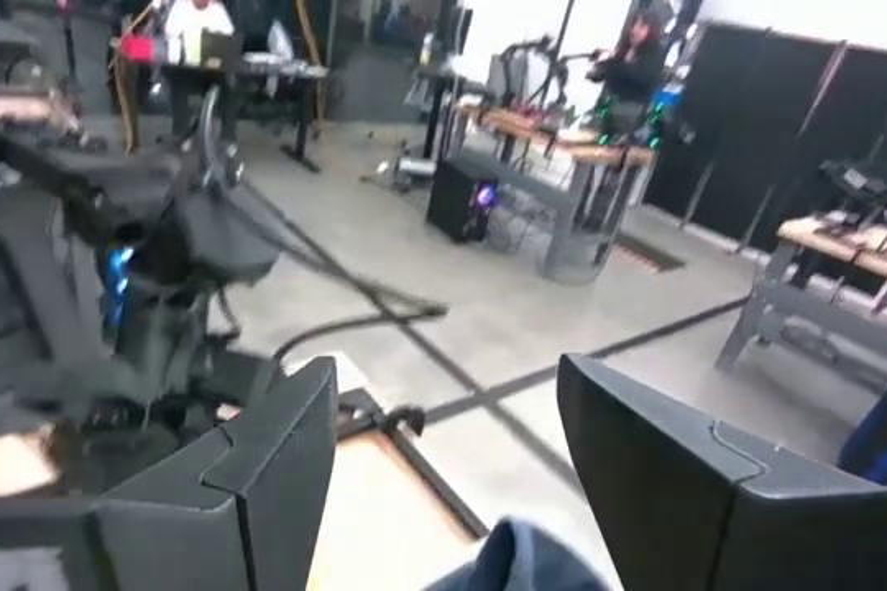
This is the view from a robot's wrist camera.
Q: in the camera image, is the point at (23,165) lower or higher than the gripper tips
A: higher
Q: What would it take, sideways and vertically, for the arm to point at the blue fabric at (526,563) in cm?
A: right: 8.3, then down: 29.4
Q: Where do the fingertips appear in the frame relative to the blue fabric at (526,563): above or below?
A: above
